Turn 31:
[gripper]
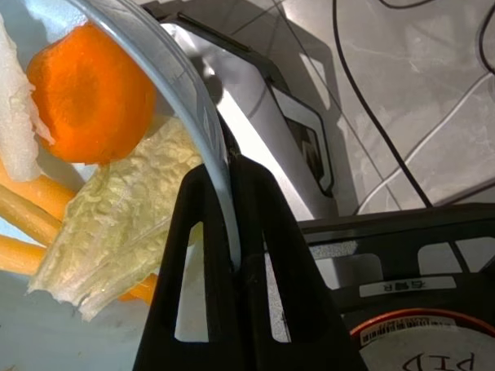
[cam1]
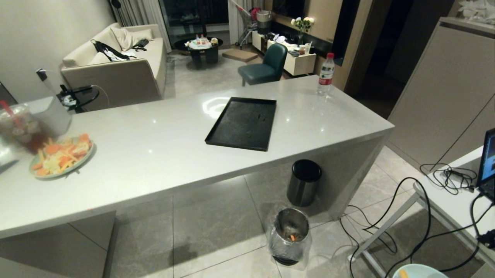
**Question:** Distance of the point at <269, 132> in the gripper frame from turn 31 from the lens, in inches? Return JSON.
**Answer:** {"value_in": 34.1}

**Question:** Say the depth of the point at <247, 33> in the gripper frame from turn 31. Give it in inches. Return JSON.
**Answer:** {"value_in": 40.0}

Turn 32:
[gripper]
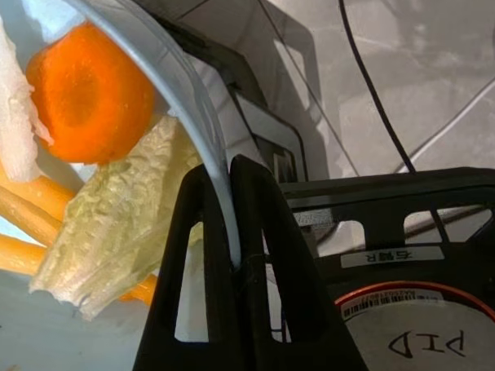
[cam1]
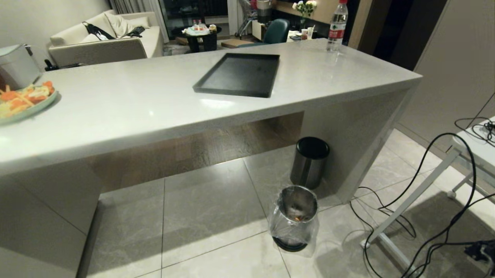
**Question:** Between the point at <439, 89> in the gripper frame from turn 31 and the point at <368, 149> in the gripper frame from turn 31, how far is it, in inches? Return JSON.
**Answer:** {"value_in": 6.8}

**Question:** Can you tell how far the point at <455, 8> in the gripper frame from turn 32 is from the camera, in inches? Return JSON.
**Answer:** {"value_in": 30.6}

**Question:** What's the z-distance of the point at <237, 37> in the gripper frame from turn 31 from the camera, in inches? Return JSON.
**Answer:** {"value_in": 40.1}

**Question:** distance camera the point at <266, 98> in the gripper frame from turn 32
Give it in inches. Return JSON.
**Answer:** {"value_in": 33.7}

